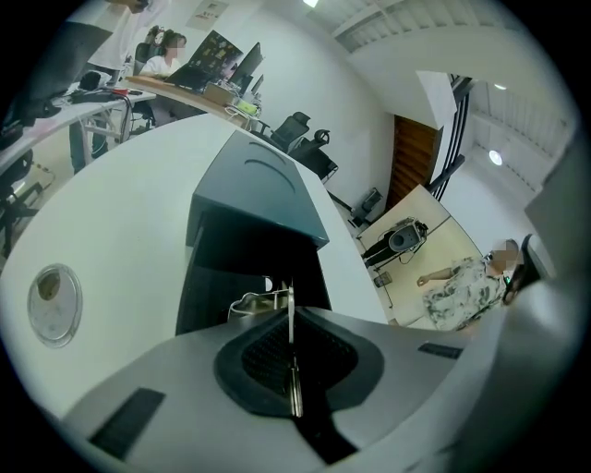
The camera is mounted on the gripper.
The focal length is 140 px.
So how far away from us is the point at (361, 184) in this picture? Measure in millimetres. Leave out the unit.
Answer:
4565
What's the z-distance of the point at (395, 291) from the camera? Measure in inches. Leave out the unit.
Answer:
109
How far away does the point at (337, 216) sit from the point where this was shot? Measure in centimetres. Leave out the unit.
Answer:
58
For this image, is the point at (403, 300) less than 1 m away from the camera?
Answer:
Nope.
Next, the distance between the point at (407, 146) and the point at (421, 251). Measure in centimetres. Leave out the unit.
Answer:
309
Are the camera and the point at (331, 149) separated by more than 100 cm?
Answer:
Yep.
